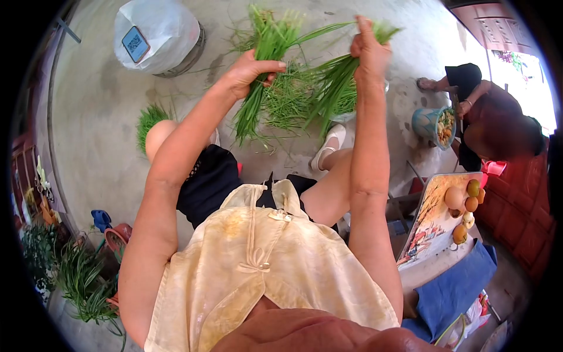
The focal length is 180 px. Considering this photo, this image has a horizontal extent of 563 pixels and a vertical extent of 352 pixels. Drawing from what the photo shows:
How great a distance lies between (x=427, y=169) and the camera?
100.6 centimetres

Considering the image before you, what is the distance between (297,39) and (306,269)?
358mm

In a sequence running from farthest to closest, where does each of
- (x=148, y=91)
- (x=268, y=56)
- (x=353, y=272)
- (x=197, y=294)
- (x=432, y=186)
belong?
(x=148, y=91) > (x=432, y=186) > (x=268, y=56) > (x=353, y=272) > (x=197, y=294)

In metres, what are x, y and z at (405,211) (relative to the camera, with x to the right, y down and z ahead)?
(0.850, 0.277, 1.042)

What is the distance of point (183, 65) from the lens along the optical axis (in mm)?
588

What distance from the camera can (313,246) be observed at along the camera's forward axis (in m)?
0.266

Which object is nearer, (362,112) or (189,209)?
(362,112)

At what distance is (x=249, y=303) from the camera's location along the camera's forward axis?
154 millimetres

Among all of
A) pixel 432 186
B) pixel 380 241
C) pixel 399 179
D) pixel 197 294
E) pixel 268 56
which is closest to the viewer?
pixel 197 294

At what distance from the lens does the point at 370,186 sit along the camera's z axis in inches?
12.83

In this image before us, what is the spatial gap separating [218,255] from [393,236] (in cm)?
87.8

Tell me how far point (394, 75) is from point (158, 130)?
3.595ft

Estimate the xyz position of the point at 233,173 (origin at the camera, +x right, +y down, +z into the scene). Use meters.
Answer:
(-0.150, 0.002, 0.521)

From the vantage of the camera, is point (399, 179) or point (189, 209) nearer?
point (189, 209)

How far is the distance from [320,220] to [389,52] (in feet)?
1.392

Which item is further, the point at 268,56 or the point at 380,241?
the point at 268,56

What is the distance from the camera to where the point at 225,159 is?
52.6 centimetres

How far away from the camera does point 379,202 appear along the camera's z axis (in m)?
0.309

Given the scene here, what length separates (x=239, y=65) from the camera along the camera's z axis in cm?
25.3

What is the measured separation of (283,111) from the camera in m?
0.774

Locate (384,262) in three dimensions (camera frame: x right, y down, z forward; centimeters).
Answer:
(14.5, 13.0, 20.7)

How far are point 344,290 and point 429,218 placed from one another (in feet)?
1.568

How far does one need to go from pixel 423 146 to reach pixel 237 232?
1.155 m
